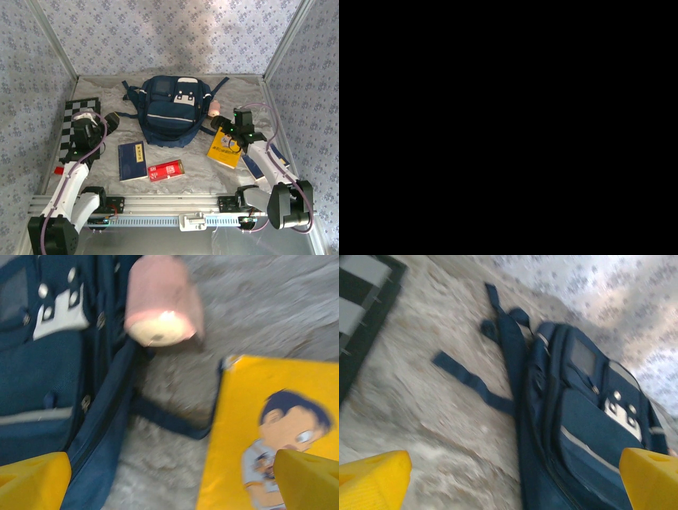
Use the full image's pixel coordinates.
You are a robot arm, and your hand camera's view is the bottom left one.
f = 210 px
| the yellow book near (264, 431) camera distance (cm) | 17.4 |
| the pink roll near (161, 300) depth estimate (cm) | 16.2 |
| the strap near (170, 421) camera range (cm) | 22.6 |
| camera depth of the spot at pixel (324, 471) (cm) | 7.0 |
